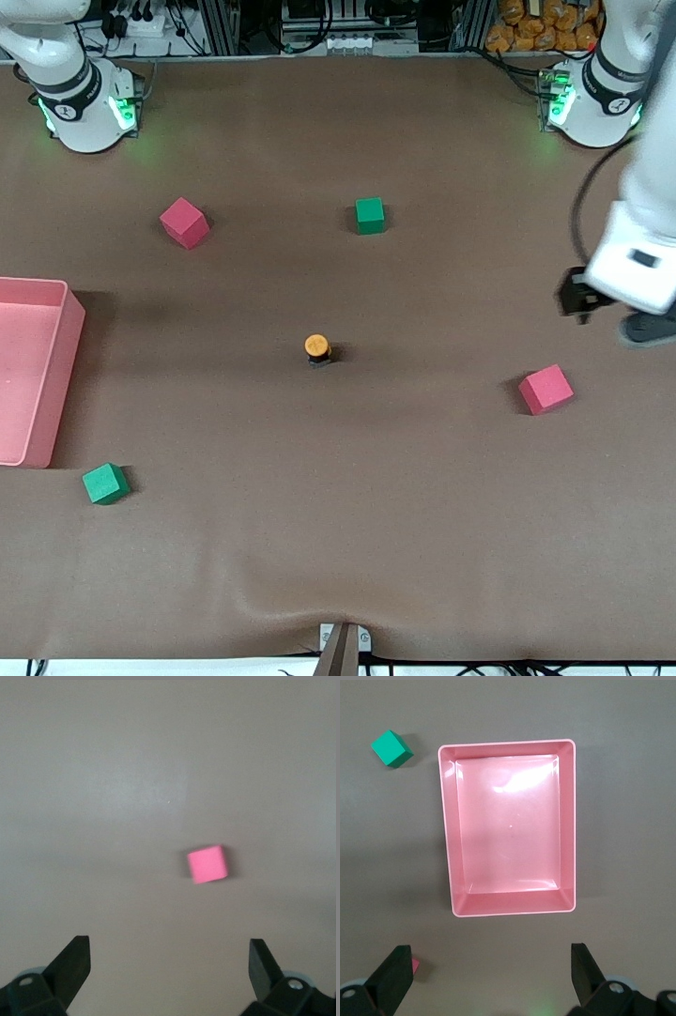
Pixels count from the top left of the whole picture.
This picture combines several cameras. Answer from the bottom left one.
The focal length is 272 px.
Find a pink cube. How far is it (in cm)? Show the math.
Pixel: (207, 864)
Edge pixels: (189, 869), (225, 860)
Apparent span = sqrt((225 - 189)^2 + (869 - 860)^2) = 37 px
Real span: about 6.8 cm
Distance = focal length * real span / apparent span = 272 * 6.8 / 37 = 50.0 cm
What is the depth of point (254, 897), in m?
0.553
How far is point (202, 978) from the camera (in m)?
0.594
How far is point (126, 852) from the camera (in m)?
0.595
